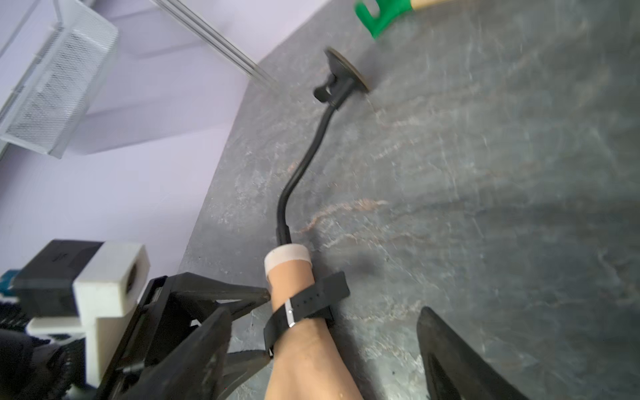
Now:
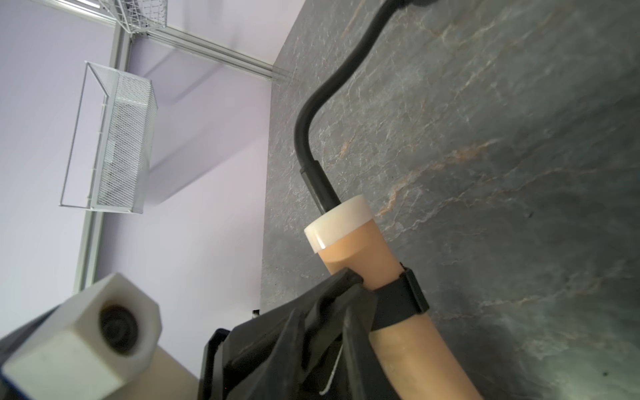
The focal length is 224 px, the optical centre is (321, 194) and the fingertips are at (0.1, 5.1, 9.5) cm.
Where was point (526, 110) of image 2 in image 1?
[404, 189]
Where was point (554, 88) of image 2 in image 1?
[420, 180]
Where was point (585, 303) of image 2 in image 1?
[396, 325]
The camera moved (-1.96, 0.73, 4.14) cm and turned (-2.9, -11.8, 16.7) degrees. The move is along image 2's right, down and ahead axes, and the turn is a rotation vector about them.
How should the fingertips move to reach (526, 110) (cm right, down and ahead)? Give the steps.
In image 1: (404, 189)
Lens distortion: small
With the camera's turn undone = (404, 189) rotated by (2.9, 11.8, -16.7) degrees = (454, 143)
Parallax in x = 454 - 526 = -72 px
Pixels from centre = 454 - 321 = 133 px
Depth = (focal length * move right - pixels from centre * move ahead) / parallax = (224 * (-1.96) - 133 * 4.14) / (-72) = (-439.04 - 550.62) / (-72) = -989.66 / (-72) = 13.7 cm
Right of the camera ~ 12.6 cm
Down from the camera ~ -4.8 cm
From the fingertips = (right, down, depth) - fingertips = (12.6, -4.8, 13.7) - (0.1, 5.1, 9.5) = (12.5, -9.9, 4.2) cm
Between the fingers? no
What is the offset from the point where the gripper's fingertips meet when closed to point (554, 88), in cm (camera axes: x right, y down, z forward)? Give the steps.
In image 1: (420, 180)
Lens distortion: small
With the camera's turn undone = (420, 180) rotated by (2.9, 11.8, -16.7) degrees = (471, 127)
Parallax in x = 471 - 554 = -83 px
Pixels from centre = 471 - 321 = 150 px
Depth = (focal length * move right - pixels from centre * move ahead) / parallax = (224 * (-1.96) - 150 * 4.14) / (-83) = (-439.04 - 621) / (-83) = -1060.04 / (-83) = 12.8 cm
Right of the camera ~ 13.4 cm
Down from the camera ~ -5.7 cm
From the fingertips = (right, down, depth) - fingertips = (13.4, -5.7, 12.8) - (0.1, 5.1, 9.5) = (13.3, -10.8, 3.3) cm
Between the fingers? no
